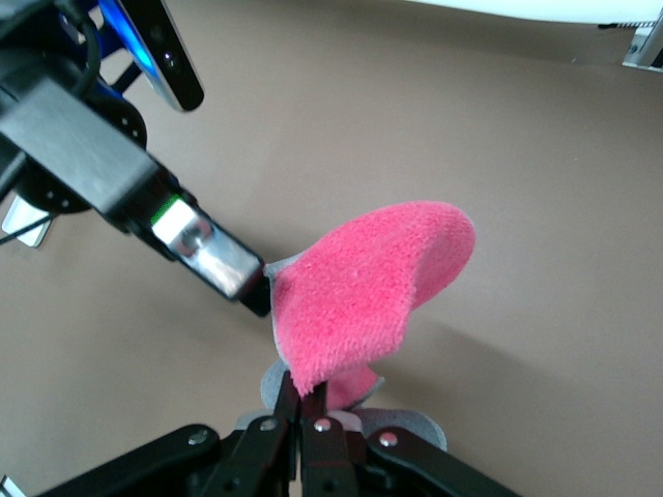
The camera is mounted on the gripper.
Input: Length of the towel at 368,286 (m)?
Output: Approximately 0.089 m.
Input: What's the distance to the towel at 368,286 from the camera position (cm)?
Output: The towel at 368,286 sits about 15.5 cm away.
